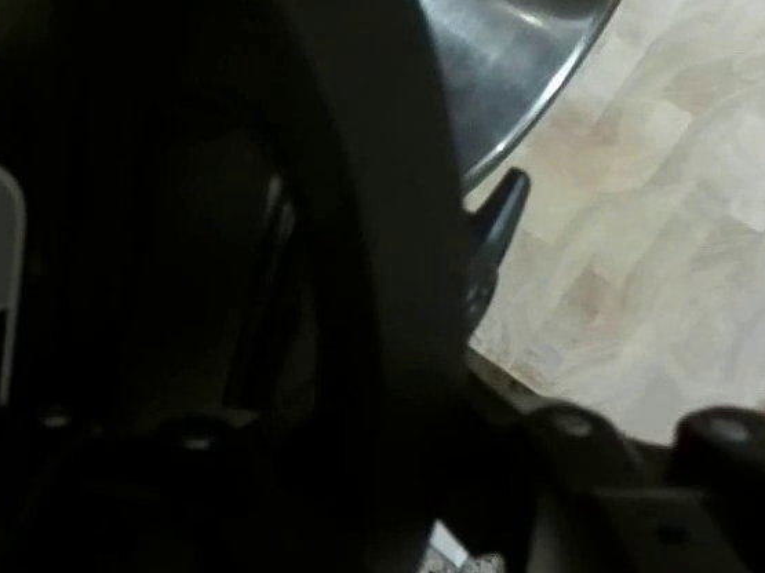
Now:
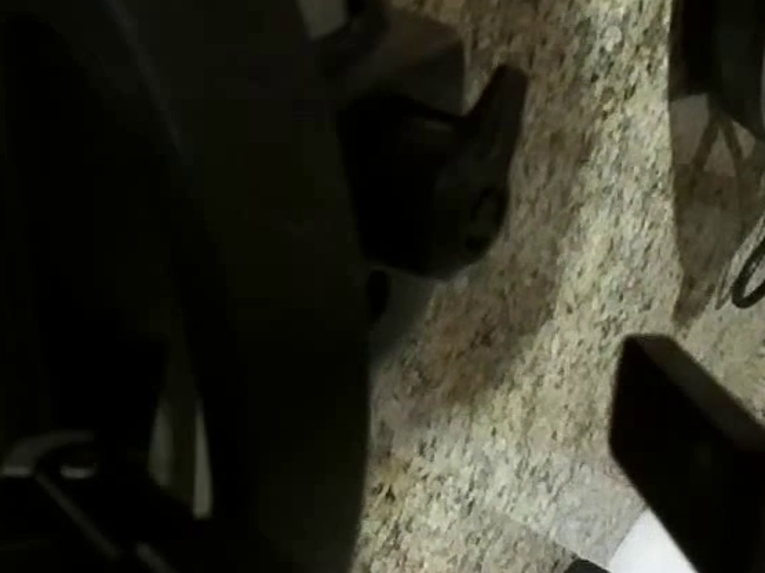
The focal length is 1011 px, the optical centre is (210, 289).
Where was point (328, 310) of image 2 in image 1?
moved
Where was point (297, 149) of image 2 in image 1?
moved
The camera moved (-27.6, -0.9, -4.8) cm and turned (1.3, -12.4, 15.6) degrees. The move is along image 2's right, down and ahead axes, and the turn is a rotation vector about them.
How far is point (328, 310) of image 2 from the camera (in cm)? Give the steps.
In image 1: it moved, so can't triangulate
Depth ≈ 12.6 cm
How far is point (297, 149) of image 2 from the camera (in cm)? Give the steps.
In image 1: it moved, so can't triangulate
Depth ≈ 12.0 cm
